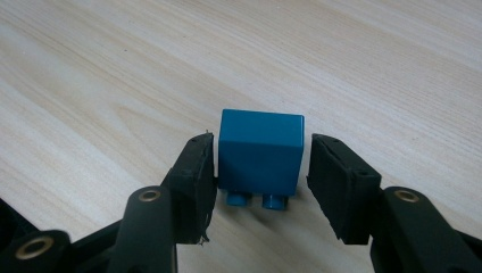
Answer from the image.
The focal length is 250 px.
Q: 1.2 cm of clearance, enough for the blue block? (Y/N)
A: N.
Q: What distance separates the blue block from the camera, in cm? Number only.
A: 8.6
